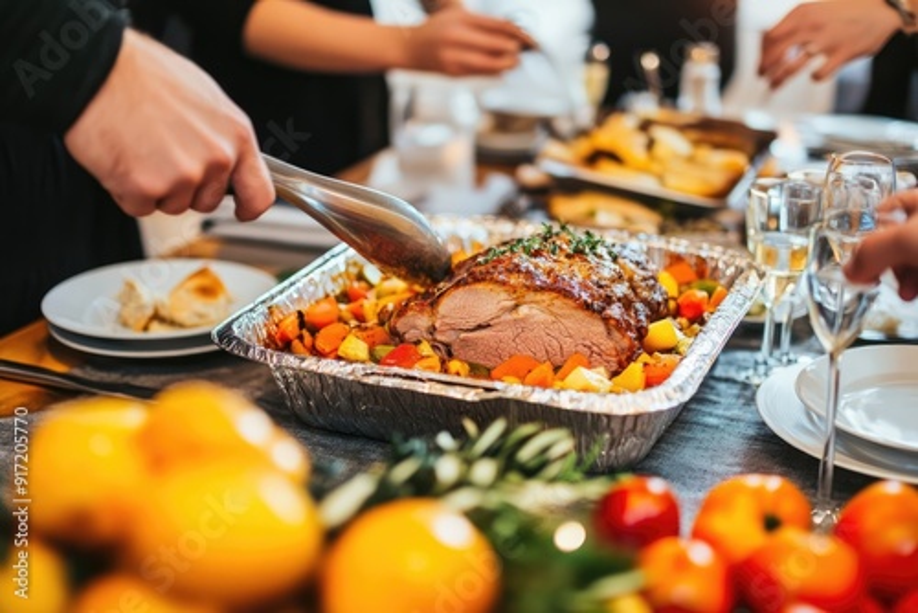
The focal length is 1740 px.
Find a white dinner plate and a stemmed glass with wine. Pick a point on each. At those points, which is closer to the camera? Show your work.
White dinner plate: pixel (158, 276), depth ≈ 167.9 cm
Stemmed glass with wine: pixel (838, 311), depth ≈ 114.1 cm
Depths: 114.1 < 167.9
Closer: stemmed glass with wine
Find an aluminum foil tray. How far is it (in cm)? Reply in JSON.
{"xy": [485, 401], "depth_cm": 127.7}
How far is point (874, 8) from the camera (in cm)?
190.4
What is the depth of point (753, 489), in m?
1.081
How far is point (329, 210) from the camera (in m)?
1.399
